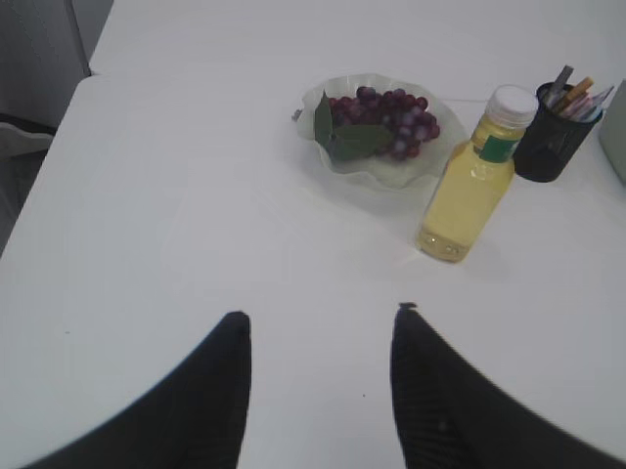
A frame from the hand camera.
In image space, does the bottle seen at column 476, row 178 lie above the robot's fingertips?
yes
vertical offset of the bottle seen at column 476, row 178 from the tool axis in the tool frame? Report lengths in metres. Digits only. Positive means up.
-0.054
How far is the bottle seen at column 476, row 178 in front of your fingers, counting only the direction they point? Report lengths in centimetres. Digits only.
33.6
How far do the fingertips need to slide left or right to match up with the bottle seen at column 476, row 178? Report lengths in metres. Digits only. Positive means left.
-0.149
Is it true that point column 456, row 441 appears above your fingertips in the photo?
no
